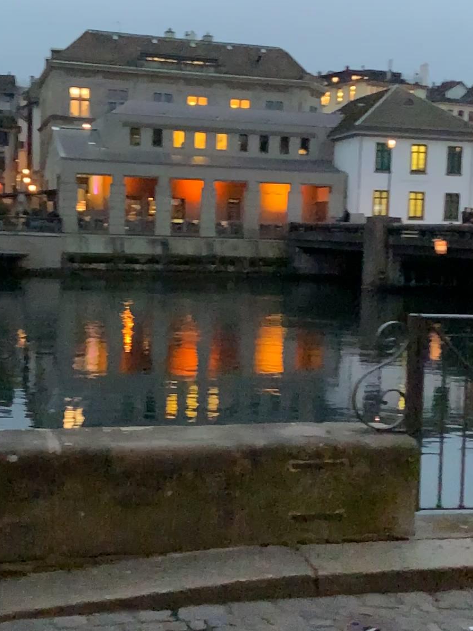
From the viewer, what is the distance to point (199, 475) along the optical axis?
3.96m

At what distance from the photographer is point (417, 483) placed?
4327 millimetres

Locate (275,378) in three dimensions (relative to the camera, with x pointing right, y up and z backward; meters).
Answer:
(0.18, -0.30, -4.26)

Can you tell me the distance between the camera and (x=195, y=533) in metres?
3.94

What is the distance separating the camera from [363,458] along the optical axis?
4197 mm

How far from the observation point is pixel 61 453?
12.6 feet

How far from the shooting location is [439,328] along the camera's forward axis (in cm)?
439

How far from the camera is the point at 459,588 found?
3.81 meters

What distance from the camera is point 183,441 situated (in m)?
4.03

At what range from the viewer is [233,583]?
3730mm
